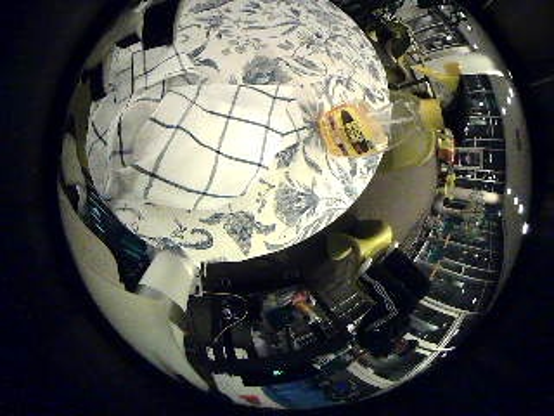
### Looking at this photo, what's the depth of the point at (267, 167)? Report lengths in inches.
7.5 inches

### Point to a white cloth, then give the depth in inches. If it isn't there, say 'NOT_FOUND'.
(199, 139), 4.9 inches

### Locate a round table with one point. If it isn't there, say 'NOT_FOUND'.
(295, 203)

